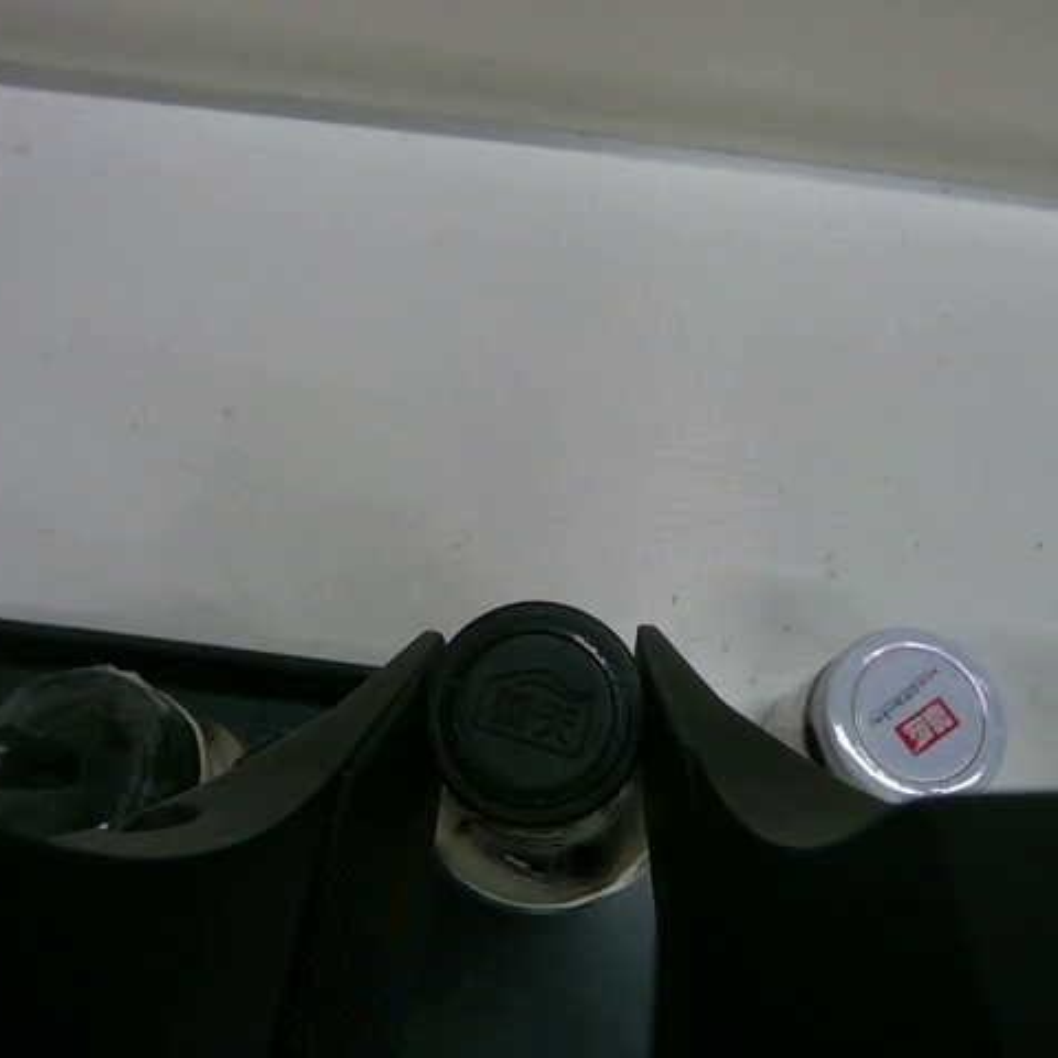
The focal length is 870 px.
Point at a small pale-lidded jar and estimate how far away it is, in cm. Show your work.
Location: (898, 717)
Endpoints: (826, 666), (994, 772)
Size in the image = √((994 - 826)² + (772 - 666)²) = 199 px
Real size ≈ 6.2 cm
Depth = focal length · real size / size in the image = 870 · 6.2 / 199 = 27.1 cm
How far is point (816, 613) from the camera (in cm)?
39.9
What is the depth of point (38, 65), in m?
0.514
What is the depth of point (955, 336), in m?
0.466
